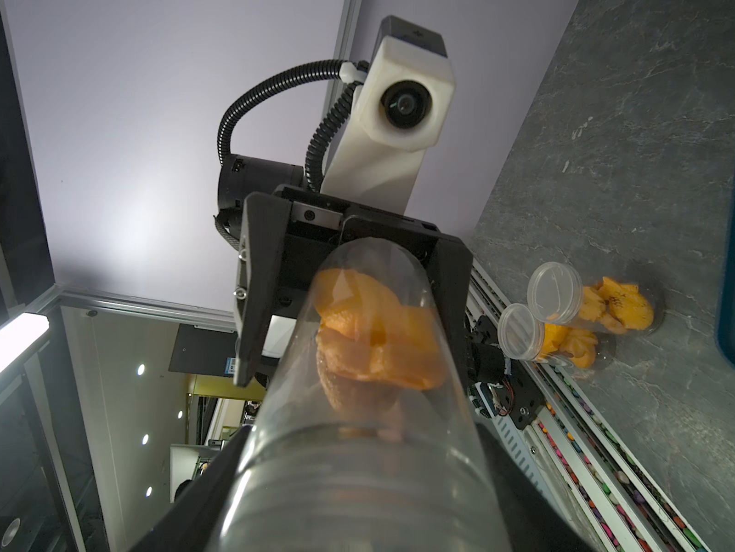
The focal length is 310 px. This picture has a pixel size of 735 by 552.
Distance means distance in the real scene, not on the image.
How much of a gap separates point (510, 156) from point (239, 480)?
0.706m

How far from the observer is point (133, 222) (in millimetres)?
650

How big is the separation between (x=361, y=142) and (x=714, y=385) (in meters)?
0.395

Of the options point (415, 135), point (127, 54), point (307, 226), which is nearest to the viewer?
point (415, 135)

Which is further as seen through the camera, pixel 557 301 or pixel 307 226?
pixel 557 301

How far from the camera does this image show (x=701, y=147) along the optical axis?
0.338 metres

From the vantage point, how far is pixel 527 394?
1.643ft

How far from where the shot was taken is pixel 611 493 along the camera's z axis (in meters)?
0.379

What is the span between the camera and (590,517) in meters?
0.390

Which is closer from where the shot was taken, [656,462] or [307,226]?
[307,226]

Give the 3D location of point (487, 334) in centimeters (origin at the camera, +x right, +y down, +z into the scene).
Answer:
(23.4, 10.6, 61.5)

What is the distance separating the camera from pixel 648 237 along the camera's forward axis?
37.4cm

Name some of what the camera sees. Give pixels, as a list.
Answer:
- cookies [372,330]

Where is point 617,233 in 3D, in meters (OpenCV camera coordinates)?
(0.322, -0.052, 0.410)

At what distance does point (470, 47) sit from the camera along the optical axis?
0.563 metres

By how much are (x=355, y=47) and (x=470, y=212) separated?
394 millimetres

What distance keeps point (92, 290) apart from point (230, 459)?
88.4 centimetres

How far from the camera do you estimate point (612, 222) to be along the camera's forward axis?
0.419 meters
